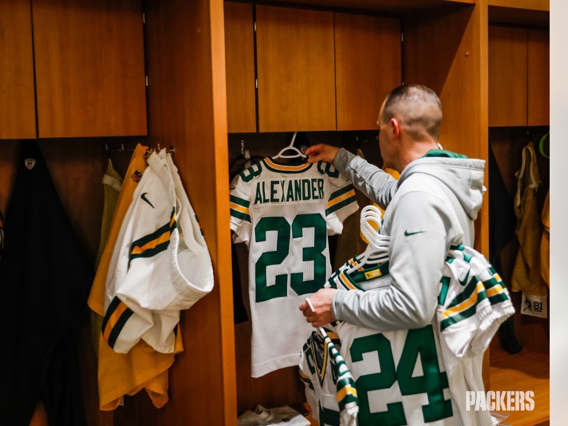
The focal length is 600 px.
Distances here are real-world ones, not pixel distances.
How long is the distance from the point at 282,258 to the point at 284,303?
0.18m

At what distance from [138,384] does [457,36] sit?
190 centimetres

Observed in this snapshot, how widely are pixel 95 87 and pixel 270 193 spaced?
30.0 inches

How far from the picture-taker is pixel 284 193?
7.83 feet

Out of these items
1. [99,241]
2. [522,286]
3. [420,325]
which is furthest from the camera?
[522,286]

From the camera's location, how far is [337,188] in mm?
2519

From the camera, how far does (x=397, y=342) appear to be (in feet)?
5.81

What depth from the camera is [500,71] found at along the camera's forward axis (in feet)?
10.6

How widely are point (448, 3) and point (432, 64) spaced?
265 millimetres

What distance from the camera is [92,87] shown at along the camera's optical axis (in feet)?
6.98

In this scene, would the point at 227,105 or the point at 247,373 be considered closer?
the point at 227,105

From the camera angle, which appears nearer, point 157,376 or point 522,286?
point 157,376

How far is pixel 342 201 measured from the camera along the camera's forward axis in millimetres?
2512

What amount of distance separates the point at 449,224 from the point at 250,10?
115 centimetres

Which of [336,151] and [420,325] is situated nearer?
[420,325]

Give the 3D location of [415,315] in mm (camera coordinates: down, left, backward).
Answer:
(274, -353, -1641)

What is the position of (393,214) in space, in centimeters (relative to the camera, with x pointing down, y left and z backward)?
(0, -31, -174)

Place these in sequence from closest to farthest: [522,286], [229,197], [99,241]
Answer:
[229,197], [99,241], [522,286]

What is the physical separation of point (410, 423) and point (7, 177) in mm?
1652

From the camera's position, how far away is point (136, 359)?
82.6 inches

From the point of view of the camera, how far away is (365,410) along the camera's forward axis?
1.78m

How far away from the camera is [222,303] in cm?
195

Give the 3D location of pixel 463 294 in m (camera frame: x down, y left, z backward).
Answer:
(0.22, -0.48, -1.65)
